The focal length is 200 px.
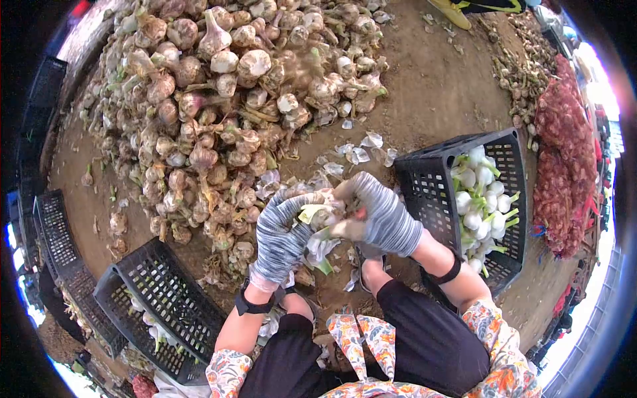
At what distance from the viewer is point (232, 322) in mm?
270

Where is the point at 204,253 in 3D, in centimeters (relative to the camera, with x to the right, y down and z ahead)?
(-34.0, 15.5, 53.3)

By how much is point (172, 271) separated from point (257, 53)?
1.995ft

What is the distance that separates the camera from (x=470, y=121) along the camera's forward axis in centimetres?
51.4

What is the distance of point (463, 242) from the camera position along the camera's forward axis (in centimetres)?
42.5

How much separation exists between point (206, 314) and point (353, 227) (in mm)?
554

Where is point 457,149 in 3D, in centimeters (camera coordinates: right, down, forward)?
(25.0, -9.4, 29.4)

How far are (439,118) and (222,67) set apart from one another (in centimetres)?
60.0

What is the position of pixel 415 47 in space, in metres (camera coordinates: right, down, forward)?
(0.331, -0.521, 0.480)

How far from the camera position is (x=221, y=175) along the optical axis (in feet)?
1.392

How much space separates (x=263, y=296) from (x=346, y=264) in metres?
0.344

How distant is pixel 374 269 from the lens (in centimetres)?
47.4

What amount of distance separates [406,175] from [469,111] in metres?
0.402

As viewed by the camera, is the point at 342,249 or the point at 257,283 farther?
the point at 342,249

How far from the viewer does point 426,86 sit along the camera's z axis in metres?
0.503

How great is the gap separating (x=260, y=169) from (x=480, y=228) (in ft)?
1.832

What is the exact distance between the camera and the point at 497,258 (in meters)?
0.456

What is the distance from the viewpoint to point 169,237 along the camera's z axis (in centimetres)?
50.4

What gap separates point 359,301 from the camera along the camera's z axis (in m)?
0.582
